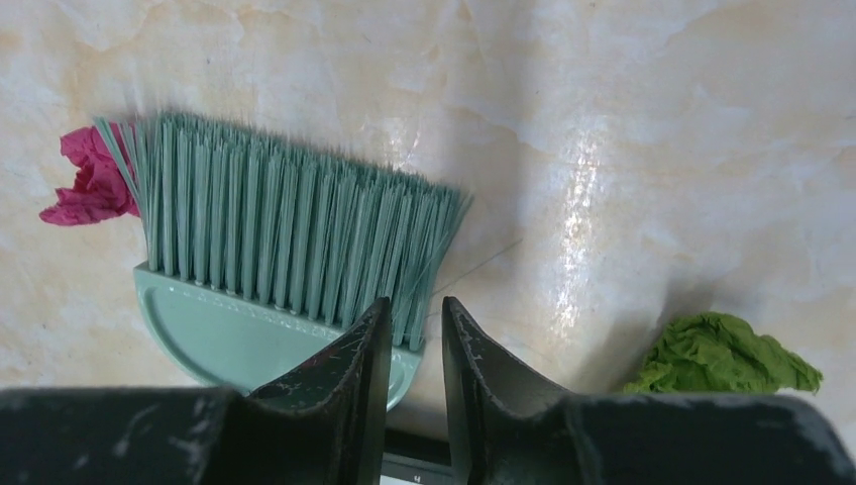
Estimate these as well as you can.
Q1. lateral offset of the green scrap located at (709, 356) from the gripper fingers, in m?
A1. right by 0.087 meters

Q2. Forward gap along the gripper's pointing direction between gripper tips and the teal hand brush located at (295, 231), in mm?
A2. 29 millimeters

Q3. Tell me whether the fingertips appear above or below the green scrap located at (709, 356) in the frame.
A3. above

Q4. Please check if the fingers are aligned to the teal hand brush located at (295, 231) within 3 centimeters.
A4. no

